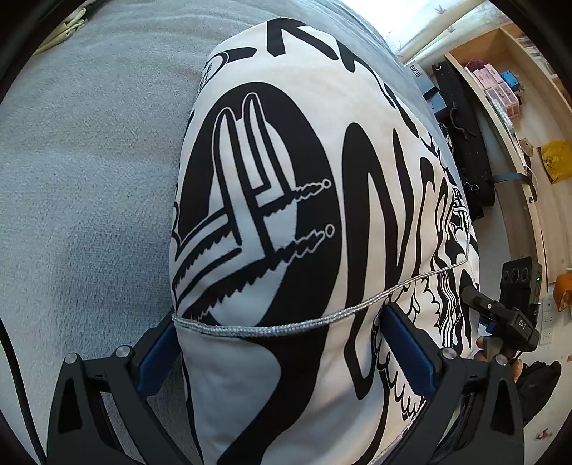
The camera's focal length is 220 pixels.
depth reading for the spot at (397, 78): 39.9cm.
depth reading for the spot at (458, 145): 69.8cm.
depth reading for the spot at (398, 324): 9.0cm.
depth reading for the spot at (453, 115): 65.0cm.
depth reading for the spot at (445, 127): 74.0cm.
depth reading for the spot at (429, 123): 44.1cm.
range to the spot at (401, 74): 43.8cm.
